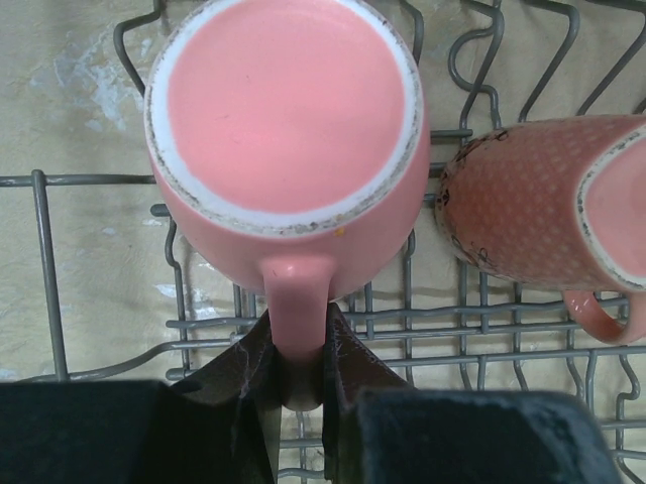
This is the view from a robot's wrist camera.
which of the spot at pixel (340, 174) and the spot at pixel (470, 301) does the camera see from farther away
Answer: The spot at pixel (470, 301).
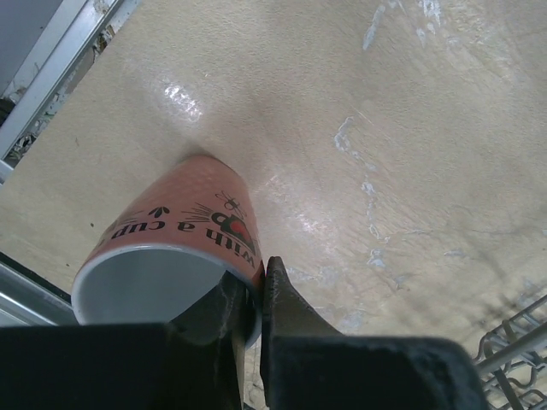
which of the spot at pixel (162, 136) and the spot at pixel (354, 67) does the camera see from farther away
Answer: The spot at pixel (162, 136).
